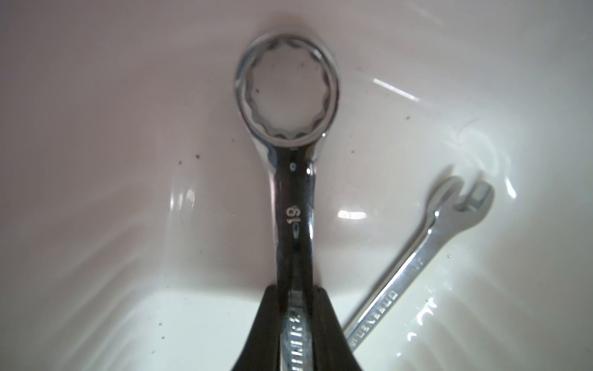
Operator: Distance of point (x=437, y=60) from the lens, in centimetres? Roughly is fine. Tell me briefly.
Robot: In this image, the depth of point (x=437, y=60) is roughly 6 centimetres.
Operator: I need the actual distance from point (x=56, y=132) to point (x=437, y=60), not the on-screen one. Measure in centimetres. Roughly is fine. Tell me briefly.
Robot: Straight-line distance, point (x=56, y=132) to point (x=437, y=60): 11 centimetres.
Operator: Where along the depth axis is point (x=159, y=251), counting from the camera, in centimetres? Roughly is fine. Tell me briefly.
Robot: Point (x=159, y=251) lies at roughly 8 centimetres from the camera.
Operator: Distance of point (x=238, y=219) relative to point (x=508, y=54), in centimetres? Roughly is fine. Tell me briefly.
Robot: Point (x=508, y=54) and point (x=238, y=219) are 10 centimetres apart.
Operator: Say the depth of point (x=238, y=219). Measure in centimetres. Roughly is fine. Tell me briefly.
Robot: Point (x=238, y=219) has a depth from the camera of 8 centimetres.
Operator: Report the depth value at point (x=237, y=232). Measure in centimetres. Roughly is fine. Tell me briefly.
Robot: Relative to the camera, point (x=237, y=232) sits at a depth of 8 centimetres.
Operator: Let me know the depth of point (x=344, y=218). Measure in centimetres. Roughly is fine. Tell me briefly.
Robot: From the viewpoint of this photo, point (x=344, y=218) is 8 centimetres away.
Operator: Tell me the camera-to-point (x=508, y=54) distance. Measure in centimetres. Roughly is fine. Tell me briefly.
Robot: The estimated depth of point (x=508, y=54) from the camera is 6 centimetres.
